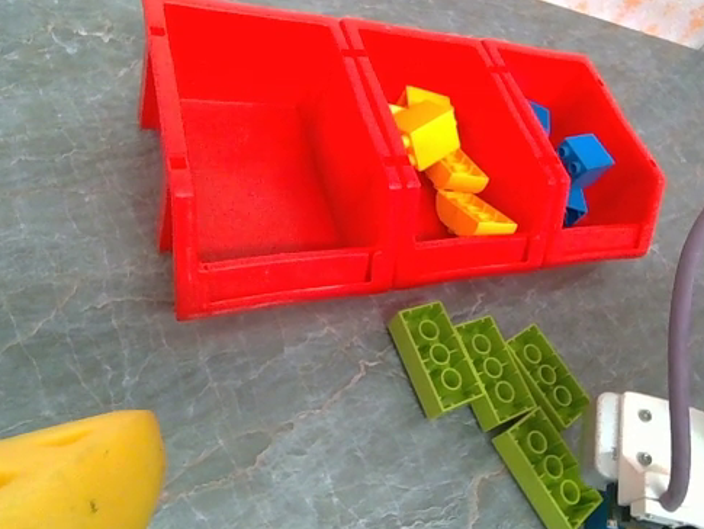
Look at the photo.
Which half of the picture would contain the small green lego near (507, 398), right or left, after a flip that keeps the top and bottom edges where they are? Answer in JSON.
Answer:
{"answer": "left"}
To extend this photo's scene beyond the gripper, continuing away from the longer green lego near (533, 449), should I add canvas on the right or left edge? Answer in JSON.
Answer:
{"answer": "left"}
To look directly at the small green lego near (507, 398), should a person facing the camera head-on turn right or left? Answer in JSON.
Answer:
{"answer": "left"}
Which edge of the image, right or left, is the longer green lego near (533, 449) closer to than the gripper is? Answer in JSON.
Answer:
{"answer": "right"}
